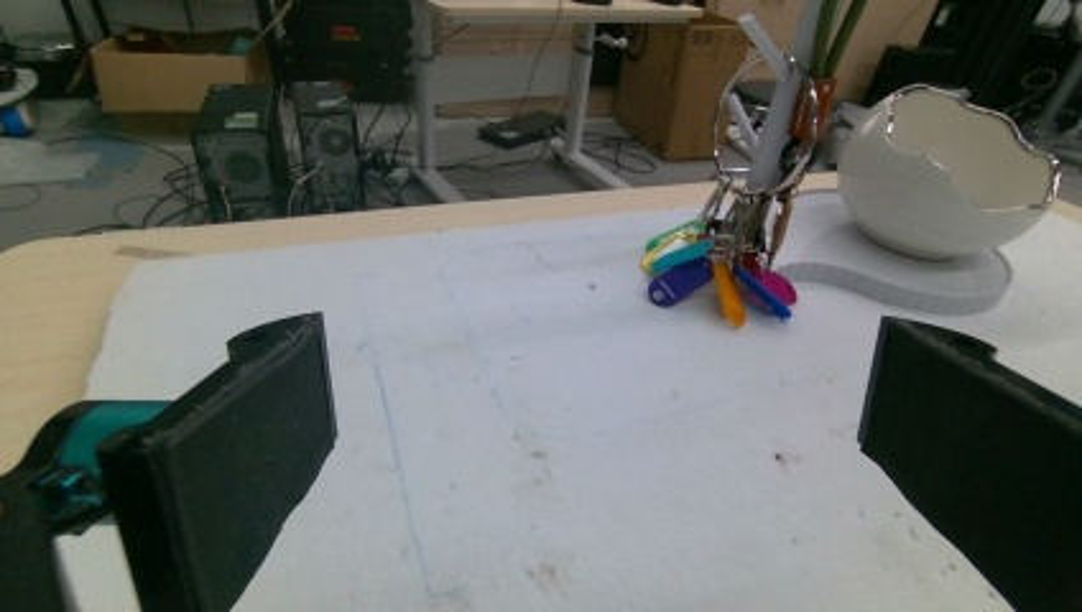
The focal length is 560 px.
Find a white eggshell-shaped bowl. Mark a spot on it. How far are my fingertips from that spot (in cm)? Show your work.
Where the fingertips would meet: pixel (588, 342), depth ≈ 11.4 cm
White eggshell-shaped bowl: pixel (948, 184), depth ≈ 35.5 cm
Ahead = object depth - fingertip depth = 35.5 - 11.4 = 24.1 cm
Right of the fingertips ≈ 25.3 cm
Down from the fingertips ≈ -8.6 cm
Total distance = √(ahead² + right² + down²) = √(24.1² + 25.3² + (-8.6)²) = 36.0 cm
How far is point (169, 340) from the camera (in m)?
0.292
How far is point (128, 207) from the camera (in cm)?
168.0
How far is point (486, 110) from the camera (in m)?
2.478
